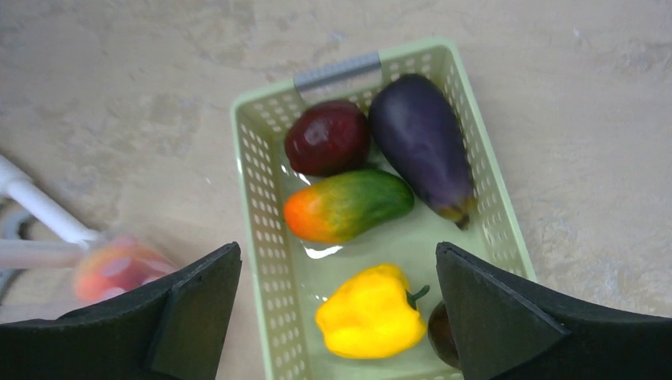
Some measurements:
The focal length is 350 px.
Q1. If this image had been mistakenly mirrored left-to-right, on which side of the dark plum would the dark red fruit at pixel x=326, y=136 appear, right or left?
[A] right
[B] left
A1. A

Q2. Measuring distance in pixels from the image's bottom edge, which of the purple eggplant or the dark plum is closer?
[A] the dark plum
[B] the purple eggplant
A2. A

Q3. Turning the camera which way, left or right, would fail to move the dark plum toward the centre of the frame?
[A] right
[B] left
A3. B

